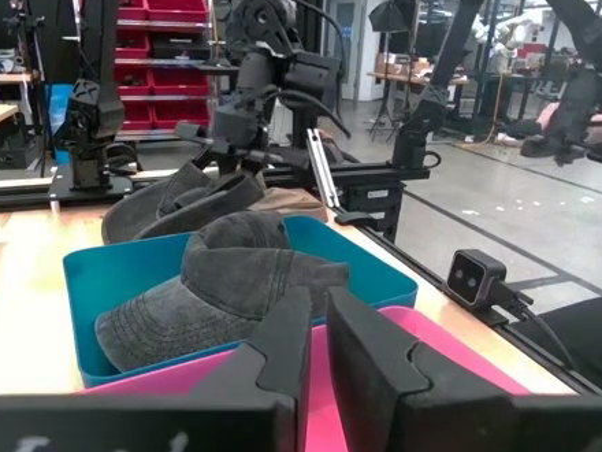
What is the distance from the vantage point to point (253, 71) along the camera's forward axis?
567 millimetres

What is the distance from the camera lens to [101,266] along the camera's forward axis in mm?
399

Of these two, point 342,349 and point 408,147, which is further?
point 408,147

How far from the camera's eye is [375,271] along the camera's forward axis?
39.6 centimetres

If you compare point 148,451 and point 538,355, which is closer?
point 148,451

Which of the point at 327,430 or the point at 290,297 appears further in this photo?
the point at 327,430

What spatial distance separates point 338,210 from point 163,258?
396mm

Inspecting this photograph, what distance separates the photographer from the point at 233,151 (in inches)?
22.58

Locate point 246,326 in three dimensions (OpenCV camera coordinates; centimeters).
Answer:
(-3.9, 7.3, 31.9)

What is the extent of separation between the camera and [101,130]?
65.5 centimetres

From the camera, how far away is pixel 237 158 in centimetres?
58.5

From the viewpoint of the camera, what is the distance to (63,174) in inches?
30.64

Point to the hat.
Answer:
(174, 200)

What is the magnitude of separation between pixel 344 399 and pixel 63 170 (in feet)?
2.77

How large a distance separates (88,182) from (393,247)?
0.49m

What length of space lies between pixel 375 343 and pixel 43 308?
0.46 metres

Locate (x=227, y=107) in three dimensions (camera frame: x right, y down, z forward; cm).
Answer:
(-9.1, -14.5, 54.3)

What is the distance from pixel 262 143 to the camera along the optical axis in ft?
1.85
